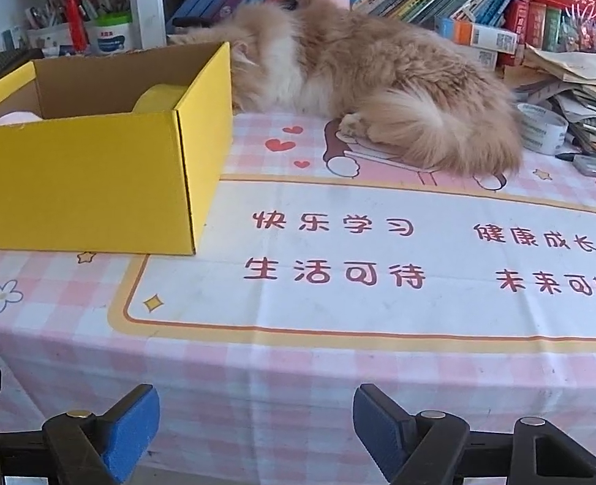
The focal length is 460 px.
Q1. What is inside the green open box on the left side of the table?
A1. The open box on the left is yellow, not green, and a yellow rounded object and something pale can be seen inside it.

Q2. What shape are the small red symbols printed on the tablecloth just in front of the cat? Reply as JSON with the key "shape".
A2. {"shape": "heart"}

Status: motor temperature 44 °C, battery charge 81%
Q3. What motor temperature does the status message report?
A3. The status message reports a motor temperature of 44 °C.

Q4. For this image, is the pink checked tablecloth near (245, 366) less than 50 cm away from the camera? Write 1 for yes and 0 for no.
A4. 1

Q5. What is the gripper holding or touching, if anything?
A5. The gripper is not holding anything, as its jaws are open and empty.

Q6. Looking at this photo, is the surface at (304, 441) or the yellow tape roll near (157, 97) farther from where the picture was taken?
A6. yellow tape roll near (157, 97)

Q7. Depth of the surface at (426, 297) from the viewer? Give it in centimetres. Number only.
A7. 32.0

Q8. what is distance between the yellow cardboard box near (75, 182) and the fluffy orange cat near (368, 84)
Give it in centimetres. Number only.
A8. 36.4

